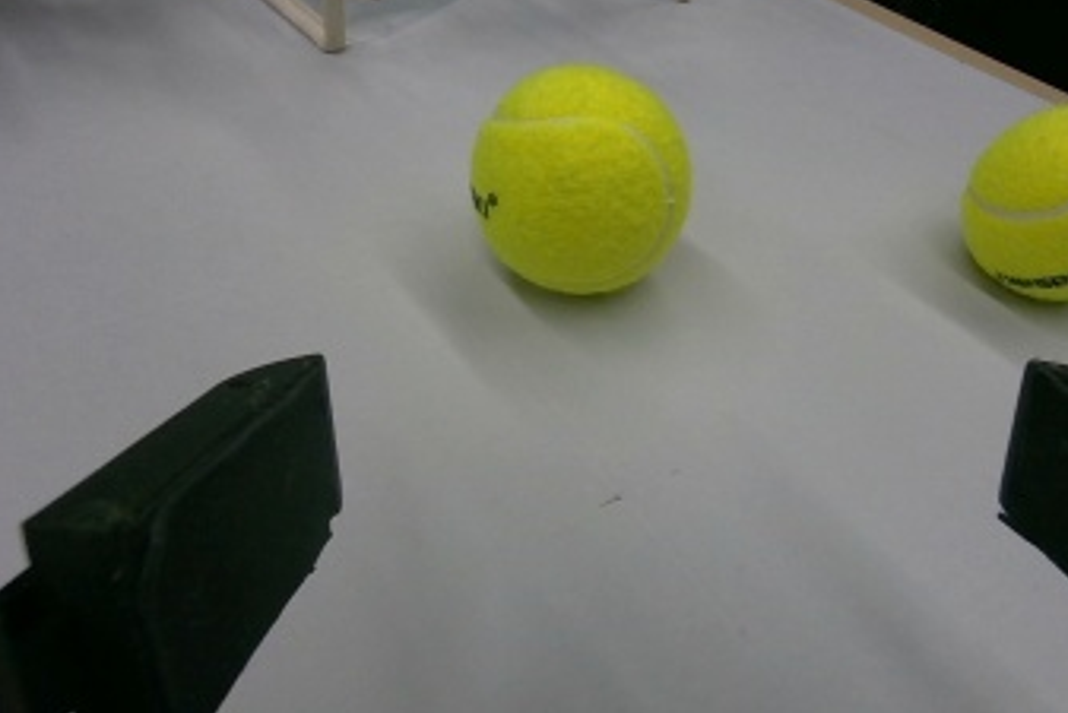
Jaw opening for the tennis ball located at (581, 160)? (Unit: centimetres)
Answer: 6.0 centimetres
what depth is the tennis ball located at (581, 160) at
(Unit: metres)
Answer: 0.177 metres
